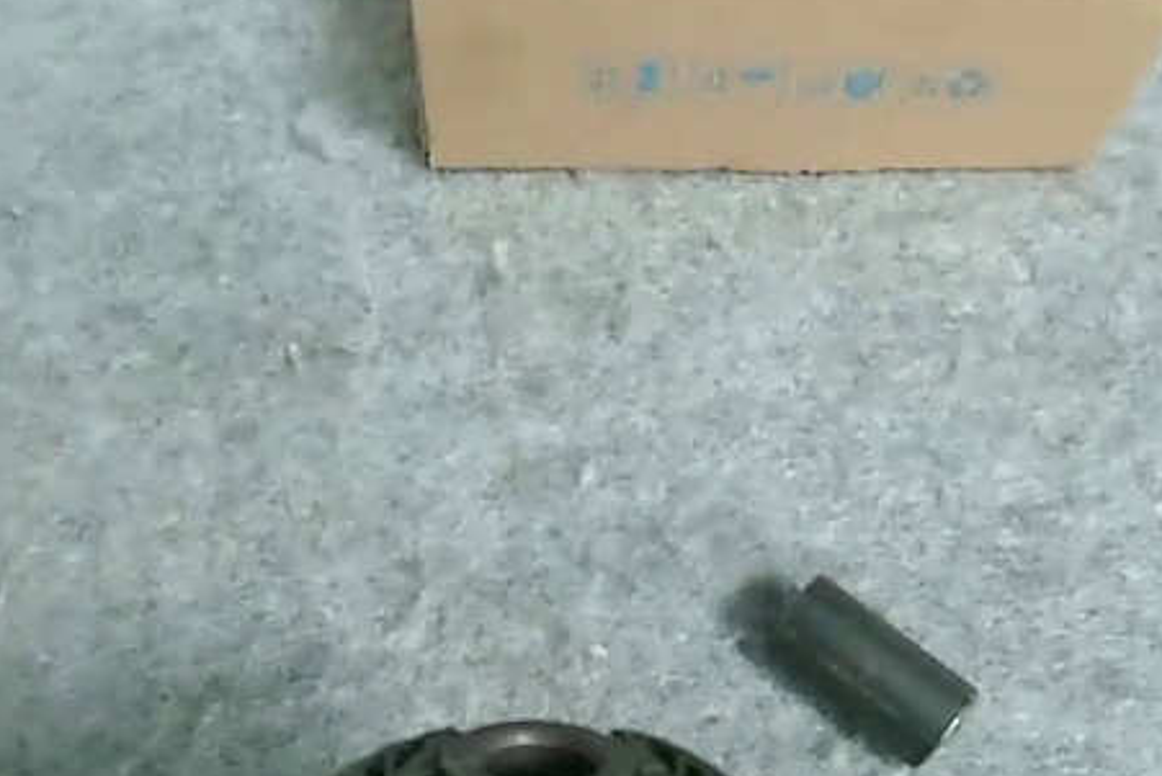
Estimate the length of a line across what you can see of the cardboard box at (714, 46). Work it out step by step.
True span ≈ 15.0 cm
Edges: (416, 46), (1160, 46)
Apparent span = 1160 − 416 = 744 px
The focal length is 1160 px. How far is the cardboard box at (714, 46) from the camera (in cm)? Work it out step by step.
Depth = focal length × true span / apparent span = 1160 × 15.0 / 744 = 23.4 cm
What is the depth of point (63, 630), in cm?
20.3
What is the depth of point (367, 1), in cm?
27.8
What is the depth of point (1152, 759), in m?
0.206
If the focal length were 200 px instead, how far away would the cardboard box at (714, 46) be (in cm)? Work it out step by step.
Depth = focal length × true span / apparent span = 200 × 15.0 / 744 = 4.0 cm
